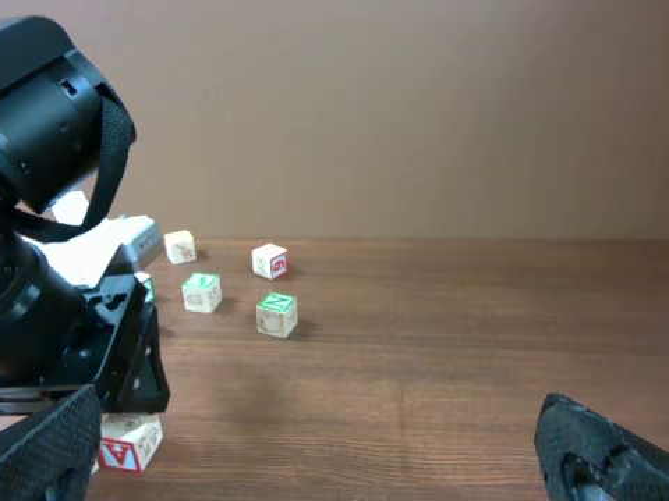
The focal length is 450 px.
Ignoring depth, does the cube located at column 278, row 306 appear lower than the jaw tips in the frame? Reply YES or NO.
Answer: NO.
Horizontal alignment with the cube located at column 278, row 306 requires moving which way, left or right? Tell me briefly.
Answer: The answer is left.
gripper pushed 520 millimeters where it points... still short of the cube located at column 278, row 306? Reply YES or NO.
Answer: NO.
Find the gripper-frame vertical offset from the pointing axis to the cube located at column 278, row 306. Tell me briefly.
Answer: You'd move 154 millimeters down.
